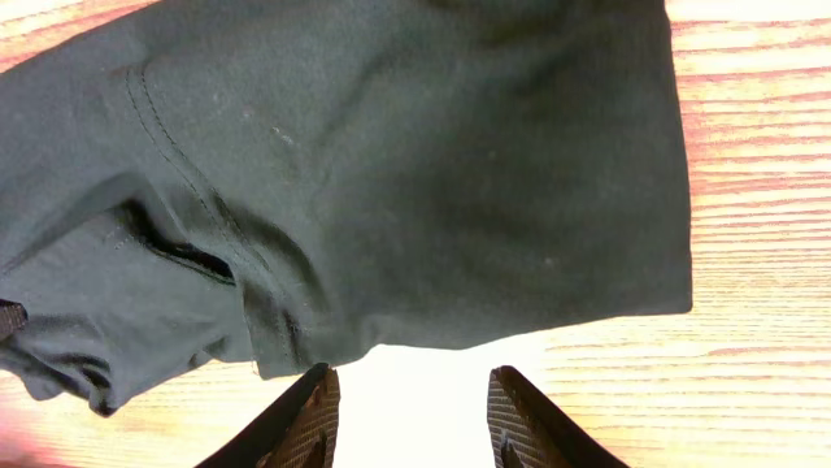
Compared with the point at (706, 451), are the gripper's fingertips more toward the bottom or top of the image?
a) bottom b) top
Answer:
b
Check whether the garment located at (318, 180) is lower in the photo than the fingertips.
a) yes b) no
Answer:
b
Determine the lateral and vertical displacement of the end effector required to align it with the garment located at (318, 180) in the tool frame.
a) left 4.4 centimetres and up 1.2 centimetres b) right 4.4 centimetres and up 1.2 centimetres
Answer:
a
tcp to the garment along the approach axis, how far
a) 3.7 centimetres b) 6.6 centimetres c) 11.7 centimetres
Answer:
c
